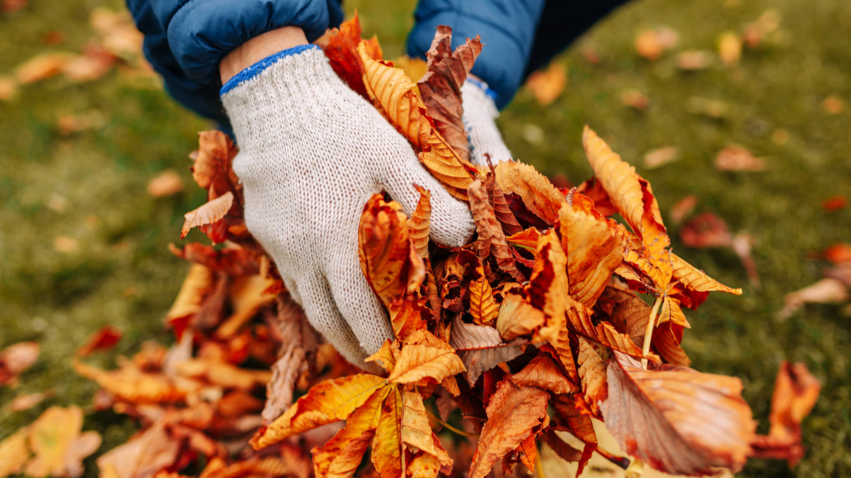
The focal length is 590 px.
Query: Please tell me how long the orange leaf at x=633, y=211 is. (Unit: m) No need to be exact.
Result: Roughly 0.11 meters
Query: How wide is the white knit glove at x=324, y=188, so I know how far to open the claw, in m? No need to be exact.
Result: Roughly 0.12 meters
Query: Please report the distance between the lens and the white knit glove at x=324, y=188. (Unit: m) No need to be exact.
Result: Roughly 0.37 meters
